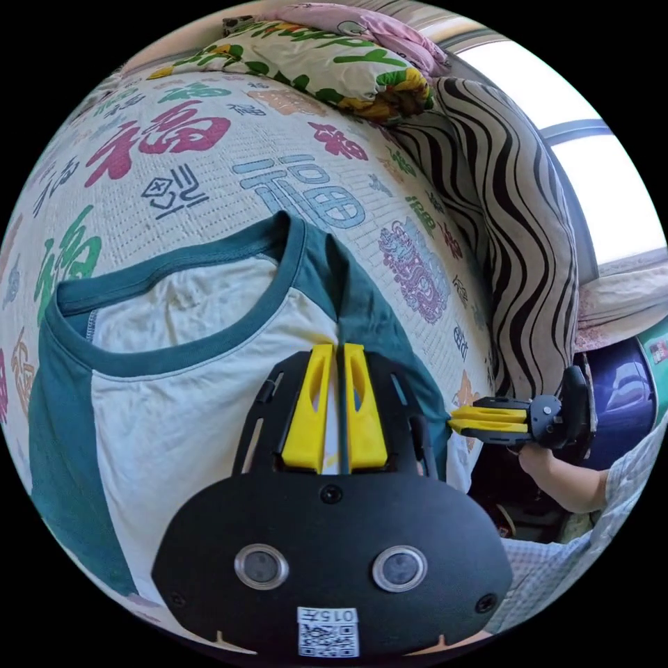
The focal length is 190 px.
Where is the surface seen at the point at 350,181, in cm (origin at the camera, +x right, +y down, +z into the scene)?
(1.9, -25.0, 24.8)

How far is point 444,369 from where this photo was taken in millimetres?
284

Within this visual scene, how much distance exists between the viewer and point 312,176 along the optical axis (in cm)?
20.8

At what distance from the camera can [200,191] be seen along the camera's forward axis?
12.8 cm

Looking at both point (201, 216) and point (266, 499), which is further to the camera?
point (201, 216)

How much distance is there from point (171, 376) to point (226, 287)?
8.0 centimetres

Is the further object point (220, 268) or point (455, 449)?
point (455, 449)

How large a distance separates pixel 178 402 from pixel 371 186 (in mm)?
396

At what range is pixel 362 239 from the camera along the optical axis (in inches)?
9.11

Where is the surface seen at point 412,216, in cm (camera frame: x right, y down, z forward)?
(15.2, -25.2, 33.4)

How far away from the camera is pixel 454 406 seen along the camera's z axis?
28.8 centimetres

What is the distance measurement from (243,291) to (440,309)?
301mm

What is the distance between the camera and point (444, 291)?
0.334 meters

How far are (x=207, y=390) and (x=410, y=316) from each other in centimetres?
24.3

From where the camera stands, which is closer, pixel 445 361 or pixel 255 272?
pixel 255 272

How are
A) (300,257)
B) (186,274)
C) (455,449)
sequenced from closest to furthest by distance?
(186,274)
(300,257)
(455,449)

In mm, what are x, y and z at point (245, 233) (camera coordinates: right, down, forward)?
(-84, -97, 150)

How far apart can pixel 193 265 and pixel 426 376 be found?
270 millimetres

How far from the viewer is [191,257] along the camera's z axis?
0.398 ft

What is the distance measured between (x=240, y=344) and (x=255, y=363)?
0.059 feet

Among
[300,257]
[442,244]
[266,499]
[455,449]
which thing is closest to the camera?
[266,499]

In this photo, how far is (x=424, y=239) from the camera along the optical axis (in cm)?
33.4

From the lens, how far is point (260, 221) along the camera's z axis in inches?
6.21
